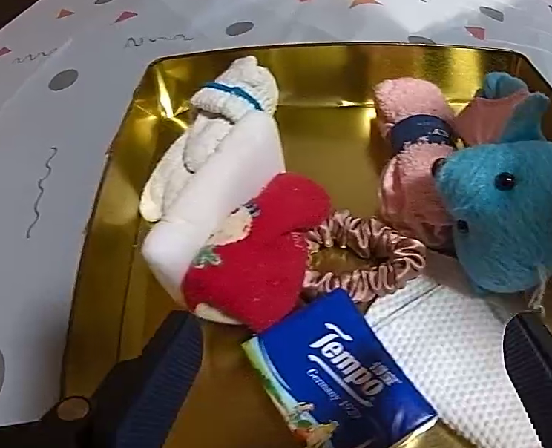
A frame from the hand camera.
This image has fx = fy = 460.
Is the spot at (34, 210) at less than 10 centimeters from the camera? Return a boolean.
False
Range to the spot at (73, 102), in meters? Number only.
0.368
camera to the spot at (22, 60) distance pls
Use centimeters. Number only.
43.1
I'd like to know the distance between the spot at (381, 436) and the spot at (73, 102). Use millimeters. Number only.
355
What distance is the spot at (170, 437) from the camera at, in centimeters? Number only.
19.8
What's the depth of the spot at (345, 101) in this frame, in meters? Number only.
0.336
